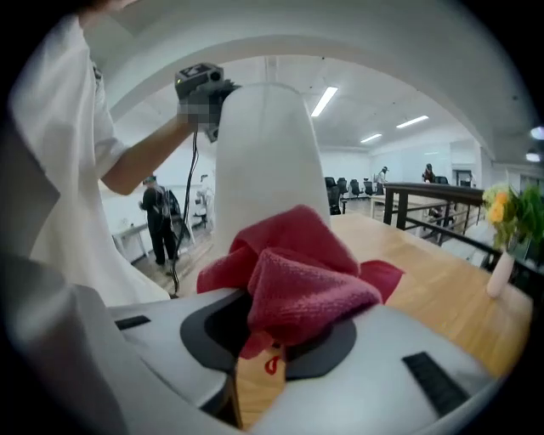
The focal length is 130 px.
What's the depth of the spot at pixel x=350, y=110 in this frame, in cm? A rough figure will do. approximately 303 cm
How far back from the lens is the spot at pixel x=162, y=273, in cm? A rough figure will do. approximately 176 cm
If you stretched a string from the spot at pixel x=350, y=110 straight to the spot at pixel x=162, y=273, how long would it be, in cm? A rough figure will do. approximately 641 cm
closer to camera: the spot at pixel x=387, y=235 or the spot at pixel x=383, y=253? the spot at pixel x=383, y=253
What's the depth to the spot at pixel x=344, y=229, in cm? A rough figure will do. approximately 68 cm
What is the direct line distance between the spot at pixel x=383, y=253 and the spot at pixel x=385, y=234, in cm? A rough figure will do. approximately 22 cm
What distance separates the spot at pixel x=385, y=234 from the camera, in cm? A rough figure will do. approximately 54 cm
